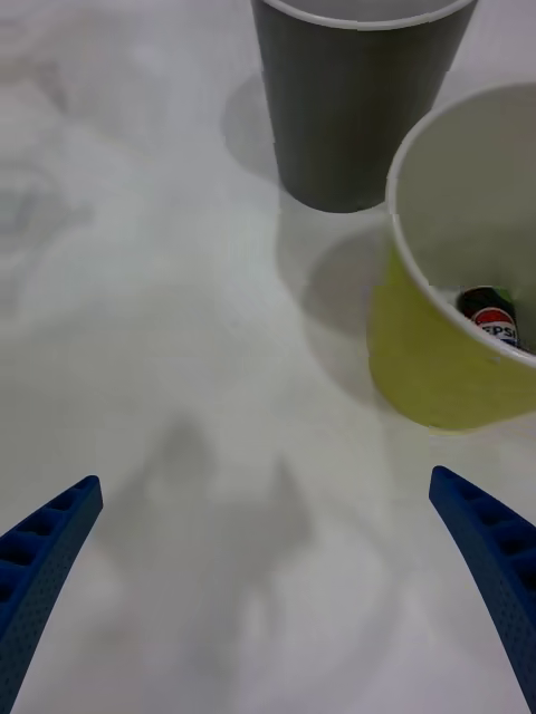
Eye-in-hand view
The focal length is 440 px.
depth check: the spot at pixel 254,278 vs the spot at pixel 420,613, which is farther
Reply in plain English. Between the spot at pixel 420,613 and the spot at pixel 254,278, the one that lies farther from the camera is the spot at pixel 254,278.
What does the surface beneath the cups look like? Pale with blurry grey patches
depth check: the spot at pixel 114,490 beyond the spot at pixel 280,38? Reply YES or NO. YES.
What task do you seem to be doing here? I seem to be sorting or moving small objects into or out of cups.
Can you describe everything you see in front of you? I see a pale, smooth surface with blurry grey shadows or reflections across it. Near the top is a dark grey cup, and to its right is a yellow-green cup with a small Pepsi-branded object inside. The two blue tips of my gripper reach in from the left and right edges.
